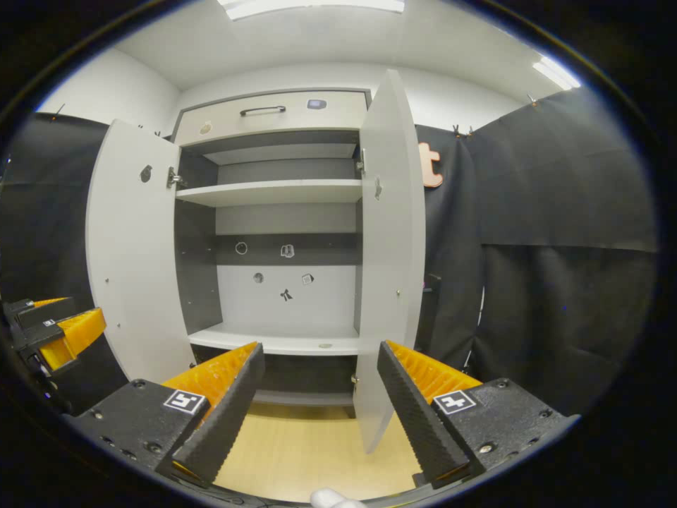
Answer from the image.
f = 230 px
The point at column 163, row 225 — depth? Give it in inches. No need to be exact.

16 in

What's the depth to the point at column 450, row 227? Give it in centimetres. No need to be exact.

101 cm

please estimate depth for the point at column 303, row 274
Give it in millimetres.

727 mm

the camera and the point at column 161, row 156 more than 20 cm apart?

yes

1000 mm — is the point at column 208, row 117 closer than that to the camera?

yes

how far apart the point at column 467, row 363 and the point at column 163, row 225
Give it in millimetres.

1519 mm

